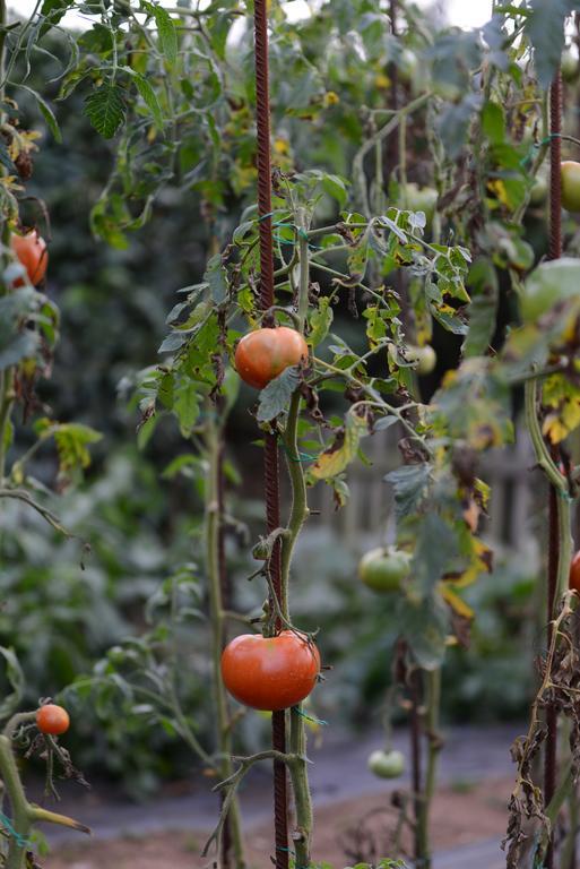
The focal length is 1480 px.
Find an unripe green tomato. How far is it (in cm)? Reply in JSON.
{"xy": [384, 569], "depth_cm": 176.8}
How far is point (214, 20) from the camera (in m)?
1.612
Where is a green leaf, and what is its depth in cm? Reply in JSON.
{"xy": [482, 308], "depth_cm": 116.3}
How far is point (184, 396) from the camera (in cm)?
149.4
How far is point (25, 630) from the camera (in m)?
2.584
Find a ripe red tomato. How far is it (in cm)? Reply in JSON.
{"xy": [270, 670], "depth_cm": 126.0}
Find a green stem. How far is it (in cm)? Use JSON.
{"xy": [431, 763], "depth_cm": 183.8}
